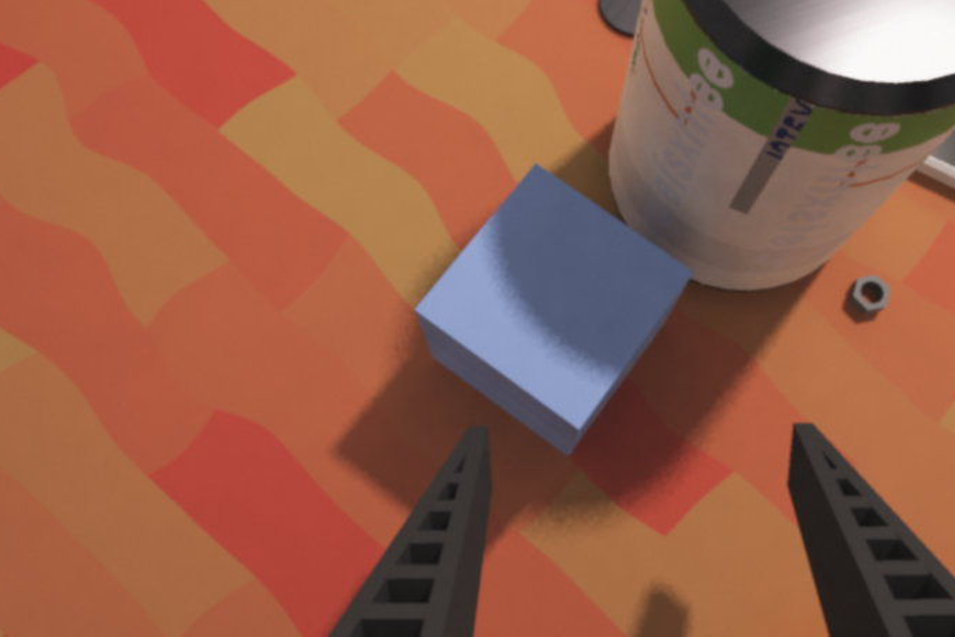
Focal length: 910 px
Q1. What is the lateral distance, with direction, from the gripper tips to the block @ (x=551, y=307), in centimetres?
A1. Probably 2.0 centimetres to the left.

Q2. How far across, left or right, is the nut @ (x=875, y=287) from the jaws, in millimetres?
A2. It comes to 71 millimetres to the right.

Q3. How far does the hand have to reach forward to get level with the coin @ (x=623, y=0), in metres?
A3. Around 0.131 metres forward.

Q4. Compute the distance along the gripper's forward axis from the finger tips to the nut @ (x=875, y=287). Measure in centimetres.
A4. About 7.3 centimetres, forward only.

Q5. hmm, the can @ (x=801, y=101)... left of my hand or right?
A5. Right, I think.

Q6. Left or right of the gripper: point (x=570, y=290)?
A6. That's left.

